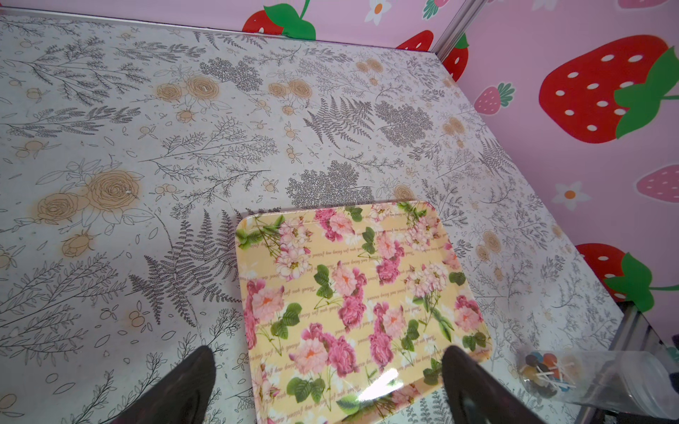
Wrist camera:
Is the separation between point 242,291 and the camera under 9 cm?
Nope.
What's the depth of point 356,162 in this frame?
36.2 cm.
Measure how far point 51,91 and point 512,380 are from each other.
62.4 cm.
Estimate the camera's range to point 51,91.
24.6 cm.
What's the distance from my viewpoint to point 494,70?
59.5 cm.
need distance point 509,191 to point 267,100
49.8 cm.
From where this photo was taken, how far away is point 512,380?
31.2 cm.
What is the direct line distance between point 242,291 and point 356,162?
23.6 cm.
